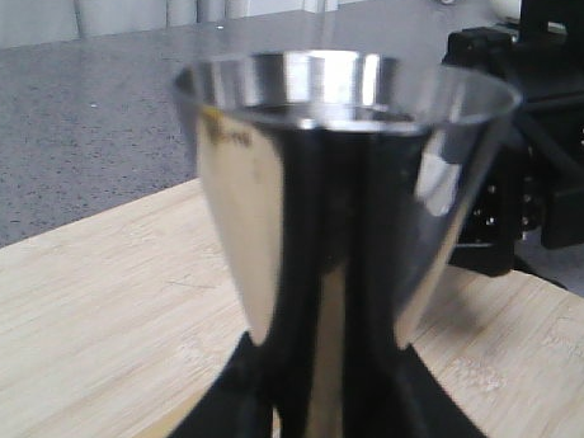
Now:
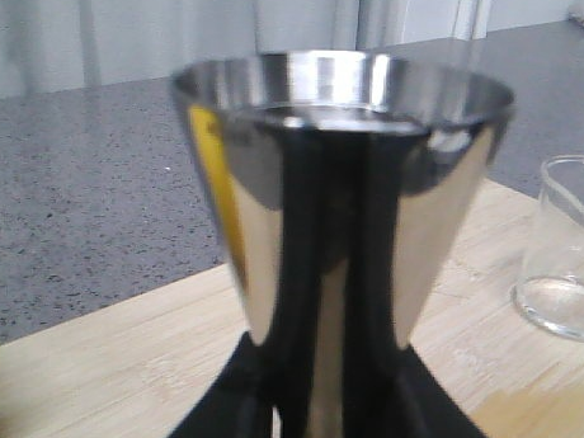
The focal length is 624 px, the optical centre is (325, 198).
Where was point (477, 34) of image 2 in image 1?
[329, 7]
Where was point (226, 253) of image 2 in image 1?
moved
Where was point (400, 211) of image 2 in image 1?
moved
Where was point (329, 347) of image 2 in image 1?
moved
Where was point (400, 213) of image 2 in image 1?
moved
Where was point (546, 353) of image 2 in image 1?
hidden
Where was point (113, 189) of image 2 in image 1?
out of view
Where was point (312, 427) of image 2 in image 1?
moved
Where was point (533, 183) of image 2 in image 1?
hidden
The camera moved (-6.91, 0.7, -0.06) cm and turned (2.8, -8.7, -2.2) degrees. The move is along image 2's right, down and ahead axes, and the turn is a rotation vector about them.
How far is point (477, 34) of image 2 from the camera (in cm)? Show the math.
Same point in image 1: (329, 7)
Lens distortion: small
Corrected for the turn = (329, 7) rotated by (-2.8, 8.7, 2.2) degrees = (431, 40)
Disparity in x = 431 − 477 = -46 px
Pixels from centre = 431 − 325 = 106 px
Depth = (focal length × move right − pixels from centre × move ahead) / disparity = (624 × (-6.91) − 106 × (-0.06)) / (-46) = (-4311.84 − (-6.36)) / (-46) = -4305.48 / (-46) = 93.6 cm
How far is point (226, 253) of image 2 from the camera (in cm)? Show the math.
Same point in image 1: it moved, so can't triangulate
Depth ≈ 8.3 cm
